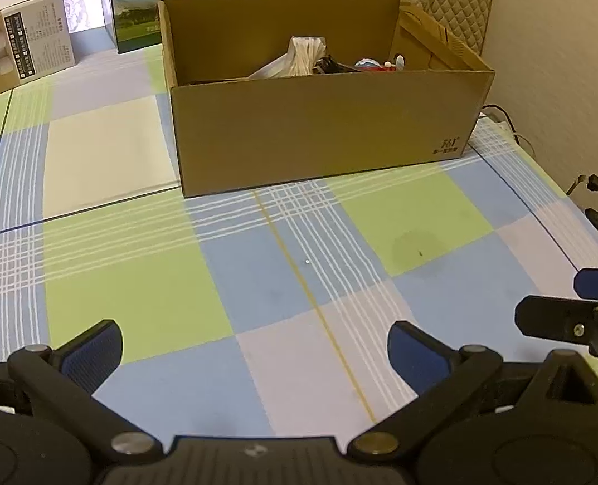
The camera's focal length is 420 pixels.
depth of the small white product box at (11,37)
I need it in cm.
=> 42.5 cm
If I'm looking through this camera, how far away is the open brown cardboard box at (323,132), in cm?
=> 38.0 cm
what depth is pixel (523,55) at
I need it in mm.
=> 896 mm
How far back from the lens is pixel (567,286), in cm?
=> 38.0 cm
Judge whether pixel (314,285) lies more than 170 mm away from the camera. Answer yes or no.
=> yes
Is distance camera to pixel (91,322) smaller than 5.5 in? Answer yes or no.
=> no
